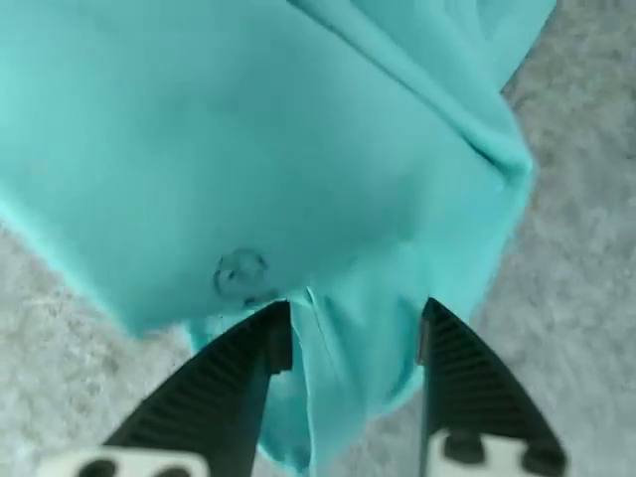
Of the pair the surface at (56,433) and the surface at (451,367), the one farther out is the surface at (56,433).
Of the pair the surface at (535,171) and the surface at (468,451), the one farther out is the surface at (535,171).
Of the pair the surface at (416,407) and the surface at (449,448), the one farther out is the surface at (416,407).
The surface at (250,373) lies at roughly 10 centimetres from the camera.
